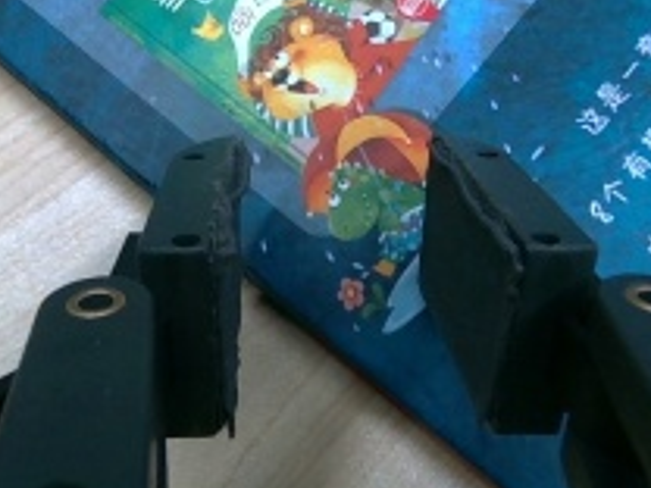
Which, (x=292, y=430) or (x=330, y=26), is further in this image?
(x=330, y=26)

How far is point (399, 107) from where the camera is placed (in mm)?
121

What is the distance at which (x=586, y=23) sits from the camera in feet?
0.421

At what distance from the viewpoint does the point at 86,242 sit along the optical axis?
0.117m

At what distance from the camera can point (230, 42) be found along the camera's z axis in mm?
132

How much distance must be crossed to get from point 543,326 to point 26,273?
0.083 m

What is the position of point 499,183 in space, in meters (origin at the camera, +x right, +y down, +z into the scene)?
(0.022, -0.008, 0.089)

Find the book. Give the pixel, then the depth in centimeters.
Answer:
(640, 73), 12.4 centimeters

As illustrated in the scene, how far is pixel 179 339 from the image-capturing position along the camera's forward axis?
78mm

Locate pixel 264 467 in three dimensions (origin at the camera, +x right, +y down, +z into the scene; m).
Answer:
(-0.010, 0.035, 0.107)

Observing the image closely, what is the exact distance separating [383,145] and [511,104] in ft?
0.078

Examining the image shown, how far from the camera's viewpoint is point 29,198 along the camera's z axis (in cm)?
11.9

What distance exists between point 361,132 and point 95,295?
0.067 meters

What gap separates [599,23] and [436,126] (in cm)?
3.9

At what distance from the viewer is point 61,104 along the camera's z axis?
0.126 meters

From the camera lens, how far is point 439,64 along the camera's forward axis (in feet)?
0.408

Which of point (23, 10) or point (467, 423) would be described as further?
point (23, 10)
